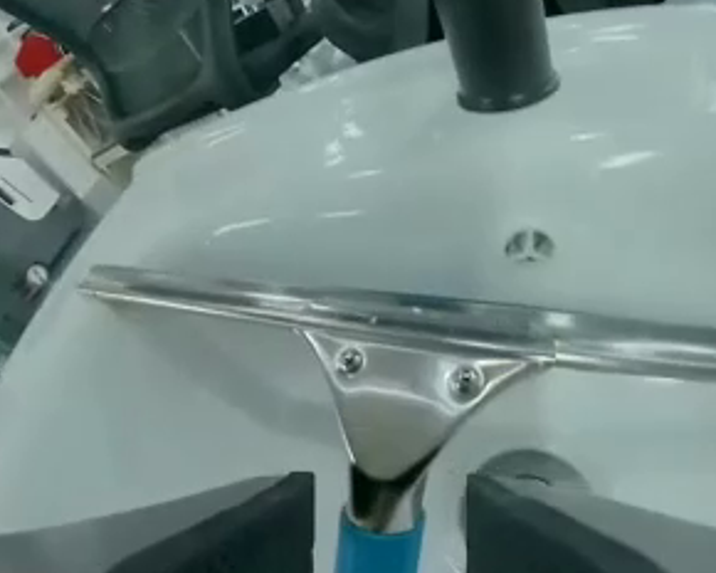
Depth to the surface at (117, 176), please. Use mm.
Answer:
Approx. 1168 millimeters.
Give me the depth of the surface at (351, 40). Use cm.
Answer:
Approx. 45.4 centimeters.
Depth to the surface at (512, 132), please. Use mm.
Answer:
Approx. 132 millimeters.
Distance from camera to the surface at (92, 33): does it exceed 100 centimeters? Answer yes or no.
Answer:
No.
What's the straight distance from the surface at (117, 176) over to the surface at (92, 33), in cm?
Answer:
Approx. 63.7 centimeters.
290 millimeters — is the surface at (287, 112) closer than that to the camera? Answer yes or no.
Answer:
Yes.
